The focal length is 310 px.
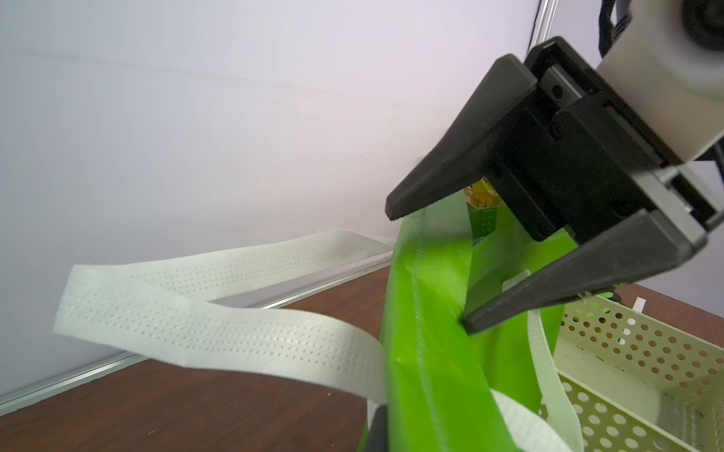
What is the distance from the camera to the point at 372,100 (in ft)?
1.72

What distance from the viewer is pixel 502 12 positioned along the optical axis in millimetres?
678

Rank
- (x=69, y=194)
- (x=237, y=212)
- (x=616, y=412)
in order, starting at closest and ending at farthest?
(x=616, y=412)
(x=69, y=194)
(x=237, y=212)

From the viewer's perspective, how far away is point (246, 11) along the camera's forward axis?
370mm

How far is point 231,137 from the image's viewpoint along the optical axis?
40.3 cm

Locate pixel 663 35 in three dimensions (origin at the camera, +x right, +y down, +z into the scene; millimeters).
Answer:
(97, -57, 92)

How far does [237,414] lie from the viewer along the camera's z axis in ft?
1.03

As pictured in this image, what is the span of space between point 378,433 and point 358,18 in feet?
1.66

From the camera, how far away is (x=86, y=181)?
1.085ft

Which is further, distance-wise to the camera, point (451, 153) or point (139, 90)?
point (139, 90)

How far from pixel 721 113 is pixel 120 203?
0.46m

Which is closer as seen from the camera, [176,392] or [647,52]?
[647,52]

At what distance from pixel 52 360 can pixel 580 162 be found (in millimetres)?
494

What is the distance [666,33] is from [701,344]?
456 millimetres

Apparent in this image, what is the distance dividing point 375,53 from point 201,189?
1.062 feet

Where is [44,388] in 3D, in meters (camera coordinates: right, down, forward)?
(-0.313, 0.150, 0.328)

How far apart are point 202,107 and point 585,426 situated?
0.52 metres

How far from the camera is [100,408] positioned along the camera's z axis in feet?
1.04

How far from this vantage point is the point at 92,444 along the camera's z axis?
0.29 m

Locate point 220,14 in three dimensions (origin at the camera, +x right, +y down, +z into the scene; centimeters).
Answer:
(-15.2, -21.5, 35.7)

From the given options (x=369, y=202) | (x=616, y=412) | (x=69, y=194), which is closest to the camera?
(x=616, y=412)

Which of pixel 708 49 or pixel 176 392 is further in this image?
pixel 176 392

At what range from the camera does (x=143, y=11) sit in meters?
0.32
